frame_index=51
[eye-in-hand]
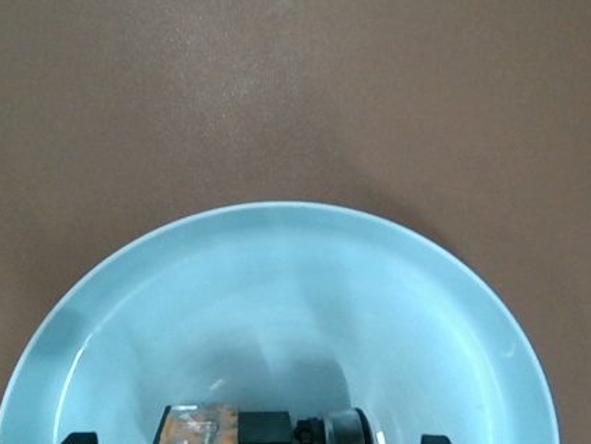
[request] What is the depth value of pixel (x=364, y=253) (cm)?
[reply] Roughly 18.6 cm.
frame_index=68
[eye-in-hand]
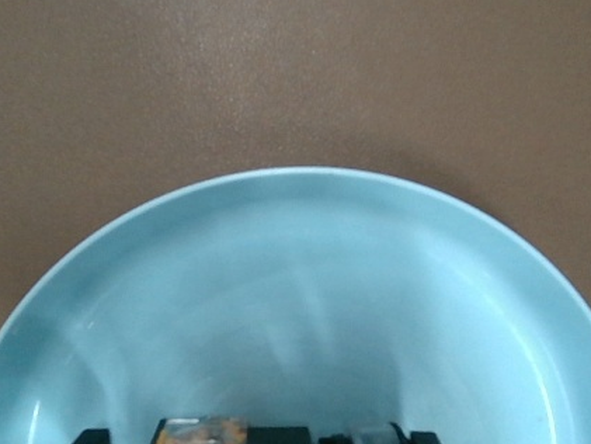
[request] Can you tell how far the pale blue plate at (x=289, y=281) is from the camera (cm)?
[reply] Roughly 15.5 cm.
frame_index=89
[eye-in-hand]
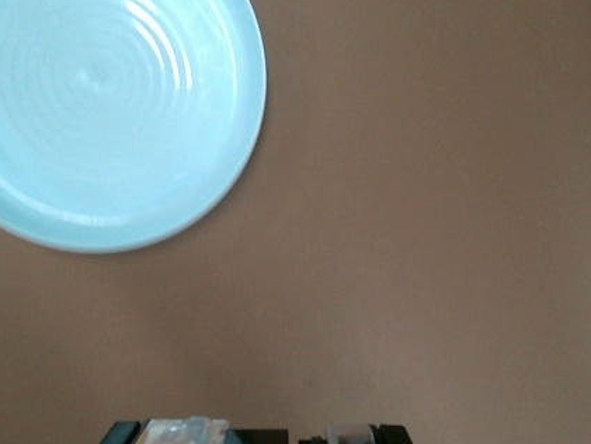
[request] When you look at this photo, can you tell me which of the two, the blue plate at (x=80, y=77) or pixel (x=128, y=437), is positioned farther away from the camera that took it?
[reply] The blue plate at (x=80, y=77).
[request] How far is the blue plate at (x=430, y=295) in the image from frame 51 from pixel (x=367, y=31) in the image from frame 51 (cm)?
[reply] Roughly 9.4 cm.
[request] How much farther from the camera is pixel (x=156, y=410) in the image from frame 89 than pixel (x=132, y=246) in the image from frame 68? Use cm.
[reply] 18.8 cm.
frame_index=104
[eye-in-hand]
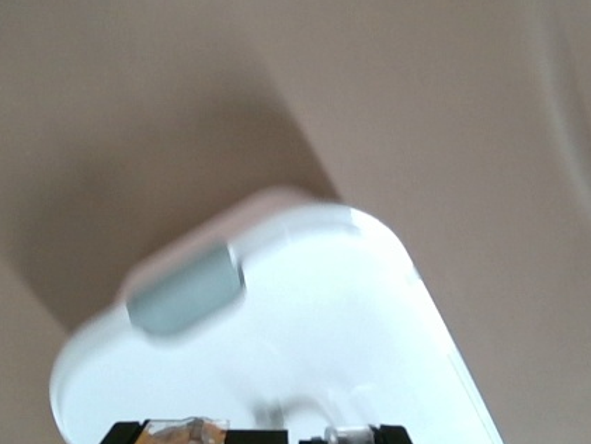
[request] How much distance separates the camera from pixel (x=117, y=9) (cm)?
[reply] Roughly 39.2 cm.
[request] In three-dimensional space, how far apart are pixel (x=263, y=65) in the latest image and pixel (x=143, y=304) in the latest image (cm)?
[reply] Roughly 21.3 cm.
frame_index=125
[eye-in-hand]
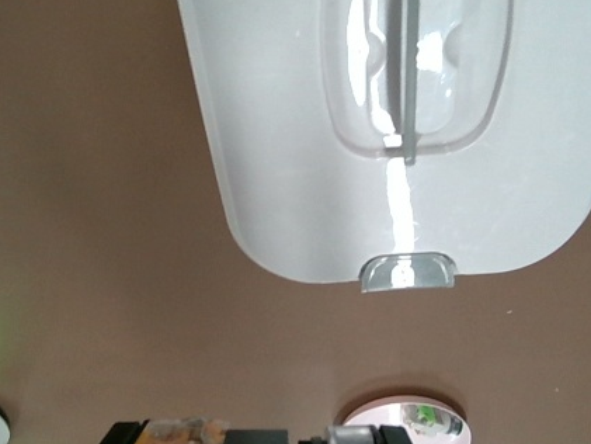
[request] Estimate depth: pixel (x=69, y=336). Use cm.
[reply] Roughly 64.2 cm.
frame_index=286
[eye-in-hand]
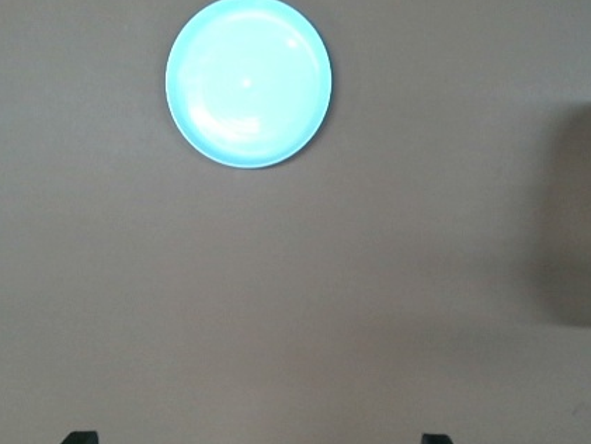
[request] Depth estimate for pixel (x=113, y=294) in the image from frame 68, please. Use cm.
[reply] Roughly 14.8 cm.
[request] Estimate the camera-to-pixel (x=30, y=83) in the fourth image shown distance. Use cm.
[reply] Roughly 39.7 cm.
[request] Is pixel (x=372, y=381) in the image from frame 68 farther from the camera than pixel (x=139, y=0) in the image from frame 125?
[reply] No.
